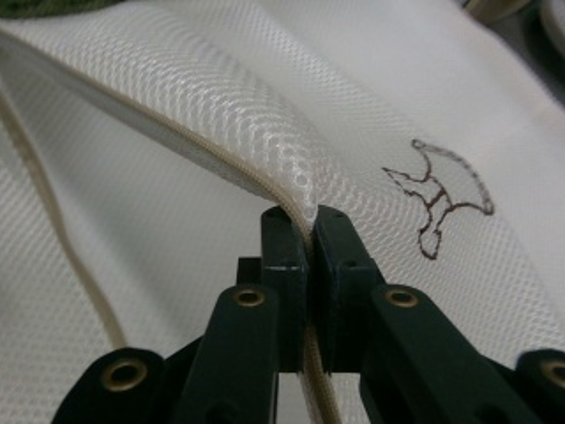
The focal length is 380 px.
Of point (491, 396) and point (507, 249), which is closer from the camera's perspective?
point (491, 396)

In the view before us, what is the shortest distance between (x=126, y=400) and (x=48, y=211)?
5.94 inches

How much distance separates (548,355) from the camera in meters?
0.06

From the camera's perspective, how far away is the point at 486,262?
0.24 meters

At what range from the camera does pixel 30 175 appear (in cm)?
17.5

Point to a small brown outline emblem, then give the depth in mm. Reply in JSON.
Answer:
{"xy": [436, 200], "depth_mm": 248}

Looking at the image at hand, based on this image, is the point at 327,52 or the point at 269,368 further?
the point at 327,52

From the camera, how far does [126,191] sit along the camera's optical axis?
18.8 cm

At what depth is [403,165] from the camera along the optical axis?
25.2 cm

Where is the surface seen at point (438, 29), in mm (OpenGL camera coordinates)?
(131, 154, -326)

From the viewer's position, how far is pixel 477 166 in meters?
0.27

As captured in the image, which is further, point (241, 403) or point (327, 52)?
point (327, 52)

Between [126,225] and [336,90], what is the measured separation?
164mm

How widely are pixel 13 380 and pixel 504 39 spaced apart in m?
1.76

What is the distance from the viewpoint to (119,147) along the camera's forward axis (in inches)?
7.68

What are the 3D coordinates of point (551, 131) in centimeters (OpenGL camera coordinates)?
(21.7, 6.5, -31.7)

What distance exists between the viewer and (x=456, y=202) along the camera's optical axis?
0.828 feet

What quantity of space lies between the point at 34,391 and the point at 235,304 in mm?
127
